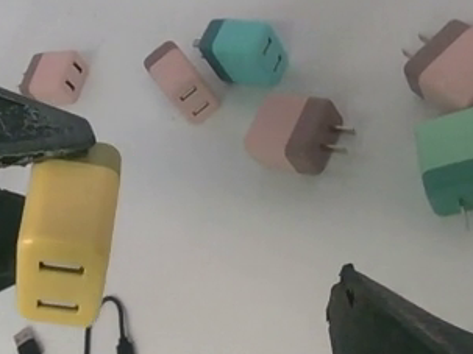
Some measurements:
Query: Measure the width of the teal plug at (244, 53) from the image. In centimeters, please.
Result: Roughly 5.7 centimeters.
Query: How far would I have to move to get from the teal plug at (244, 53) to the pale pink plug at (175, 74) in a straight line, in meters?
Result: Straight line: 0.048 meters.
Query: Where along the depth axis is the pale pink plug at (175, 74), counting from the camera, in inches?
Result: Looks like 17.5 inches.
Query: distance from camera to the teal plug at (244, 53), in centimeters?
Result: I'd say 42.4 centimeters.
